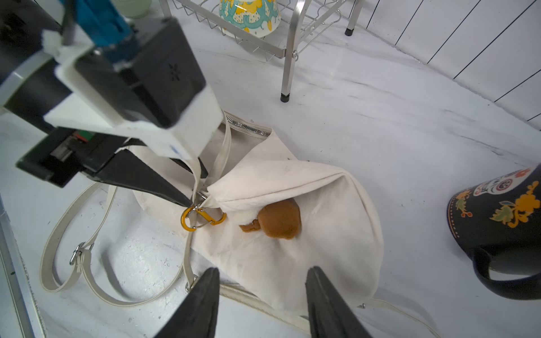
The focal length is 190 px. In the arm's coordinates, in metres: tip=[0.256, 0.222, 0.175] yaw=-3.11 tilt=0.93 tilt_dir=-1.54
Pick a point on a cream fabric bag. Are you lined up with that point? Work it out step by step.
Cream fabric bag: pixel (292, 190)
Going straight down, the gripper lands at: (262, 274)
Offset right in the picture ≈ 0.026 m
Offset up in the picture ≈ 0.066 m
Picture right, in the arm's axes = (cos(yaw), sin(yaw)) = (cos(-3.11), sin(-3.11)) = (-1.000, -0.032)
Picture up, in the arm's axes = (-sin(yaw), cos(yaw)) = (0.032, -1.000)
Move = offset right × picture right + offset up × picture up = 0.026 × (-1.000, -0.032) + 0.066 × (0.032, -1.000) = (-0.024, -0.067) m
Target = tip + move = (0.256, 0.222) + (-0.024, -0.067) = (0.232, 0.155) m
Length of the move = √((-0.024)² + (-0.067)²) = 0.071 m
Lined up (within 0.02 m)? 0.071 ≥ 0.02, so no
